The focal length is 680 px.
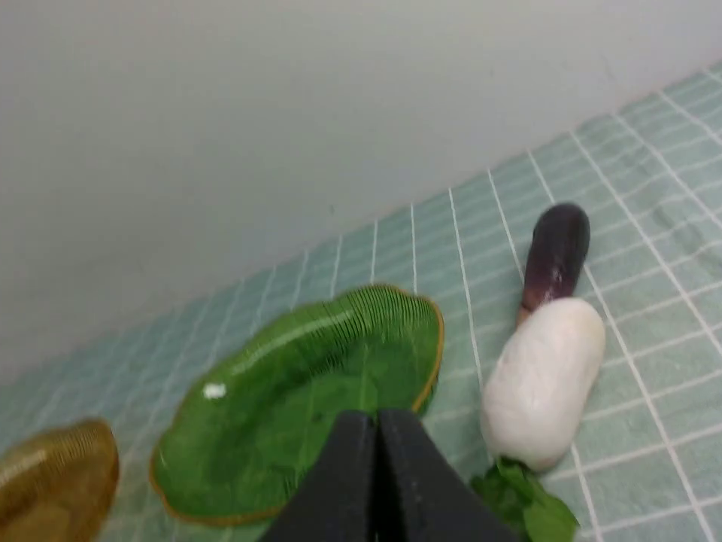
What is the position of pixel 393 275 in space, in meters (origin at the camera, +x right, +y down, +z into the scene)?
(0.032, 0.005, 0.676)

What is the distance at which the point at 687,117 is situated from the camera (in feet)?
2.130

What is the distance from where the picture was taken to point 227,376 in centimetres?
59.7

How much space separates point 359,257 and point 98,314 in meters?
0.383

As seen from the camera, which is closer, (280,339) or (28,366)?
(280,339)

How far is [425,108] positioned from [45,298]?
542mm

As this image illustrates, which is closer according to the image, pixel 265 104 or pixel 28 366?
pixel 265 104

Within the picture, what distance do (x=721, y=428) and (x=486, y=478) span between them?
4.91 inches

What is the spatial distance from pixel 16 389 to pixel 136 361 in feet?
0.758

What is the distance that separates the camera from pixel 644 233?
533 mm

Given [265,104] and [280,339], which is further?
[265,104]

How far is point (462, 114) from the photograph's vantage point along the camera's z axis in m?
0.751

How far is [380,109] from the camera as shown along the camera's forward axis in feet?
2.447

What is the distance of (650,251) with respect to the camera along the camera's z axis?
509 millimetres

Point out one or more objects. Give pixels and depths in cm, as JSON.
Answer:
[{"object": "green plate", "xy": [308, 383], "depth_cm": 58.2}]

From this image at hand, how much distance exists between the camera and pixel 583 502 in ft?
1.187

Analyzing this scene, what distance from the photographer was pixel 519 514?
13.77 inches

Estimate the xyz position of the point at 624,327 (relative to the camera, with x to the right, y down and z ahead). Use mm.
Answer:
(175, 38, 456)
